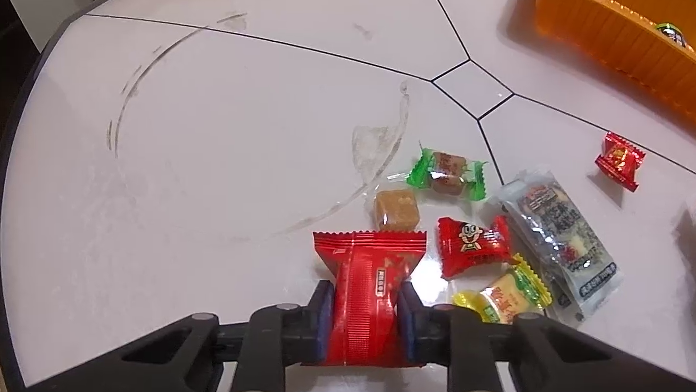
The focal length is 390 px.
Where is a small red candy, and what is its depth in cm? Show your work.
Pixel: (465, 245)
Edge pixels: (439, 248), (510, 239)
Size in the image = √((510 − 439)² + (248 − 239)²) = 72 px
Physical size ≈ 3.7 cm
Depth = focal length × physical size / size in the image = 390 × 3.7 / 72 = 20.0 cm
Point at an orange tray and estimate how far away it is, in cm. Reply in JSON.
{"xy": [601, 0], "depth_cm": 23.6}
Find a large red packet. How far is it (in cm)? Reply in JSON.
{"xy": [369, 264], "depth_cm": 15.7}
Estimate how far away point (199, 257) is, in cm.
19.8
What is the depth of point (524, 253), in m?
0.20
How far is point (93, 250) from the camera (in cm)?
19.5
